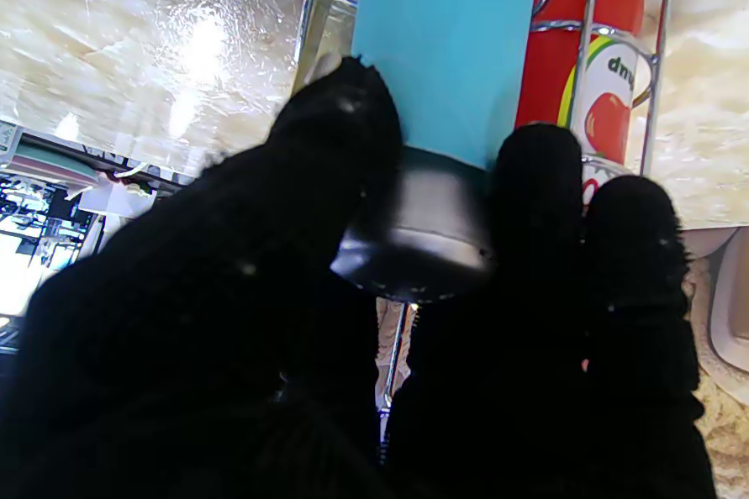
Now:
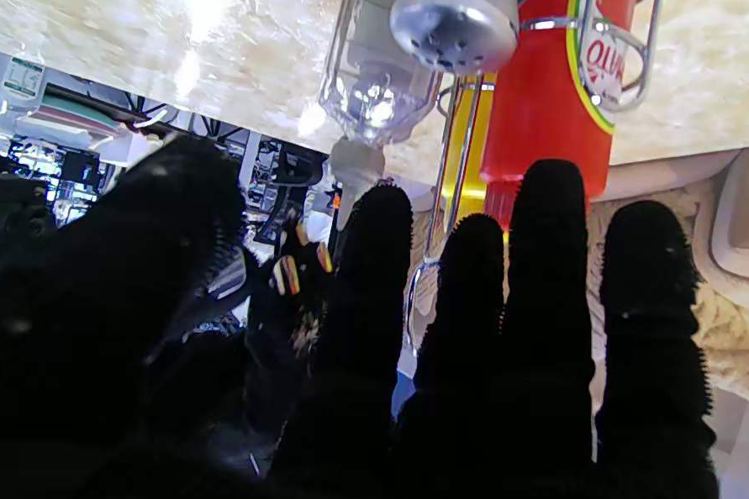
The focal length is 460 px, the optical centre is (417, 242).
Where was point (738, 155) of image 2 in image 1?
[734, 234]
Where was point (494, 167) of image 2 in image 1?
hidden
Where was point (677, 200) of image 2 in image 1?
hidden
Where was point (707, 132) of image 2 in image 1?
[701, 213]
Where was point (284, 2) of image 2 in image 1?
[251, 81]
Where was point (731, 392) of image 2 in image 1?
out of view
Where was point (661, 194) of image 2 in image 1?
hidden
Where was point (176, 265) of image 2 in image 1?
on the gripper
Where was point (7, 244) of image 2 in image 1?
out of view
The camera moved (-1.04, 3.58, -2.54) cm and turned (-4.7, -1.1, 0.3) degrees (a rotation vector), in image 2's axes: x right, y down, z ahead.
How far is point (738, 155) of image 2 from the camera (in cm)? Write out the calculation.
In image 1: (734, 234)
Lens distortion: small
With the camera's turn undone = (734, 234) rotated by (4.7, 1.1, -0.3) degrees = (749, 194)
Shift in y = 194 - 155 = 39 px
Pixels from centre = 194 - 242 = -48 px
Depth = (focal length * move down - pixels from centre * move ahead) / shift = (460 * 3.58 - (-48) * (-2.54)) / 39 = (1646.8 - 121.92) / 39 = 1524.88 / 39 = 39.1 cm
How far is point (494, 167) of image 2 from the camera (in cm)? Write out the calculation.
In image 1: hidden, so can't triangulate
Depth by eye ≈ 16.2 cm
